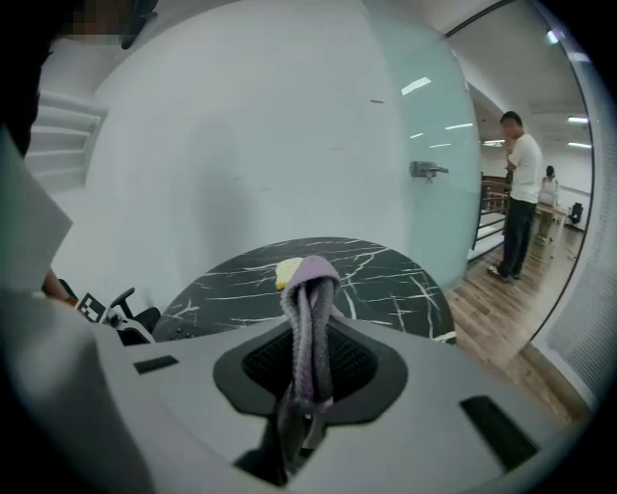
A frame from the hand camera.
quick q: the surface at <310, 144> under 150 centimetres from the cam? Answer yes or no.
yes
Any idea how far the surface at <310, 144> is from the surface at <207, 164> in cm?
about 51.4 centimetres
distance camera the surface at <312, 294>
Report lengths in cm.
about 9.8 centimetres
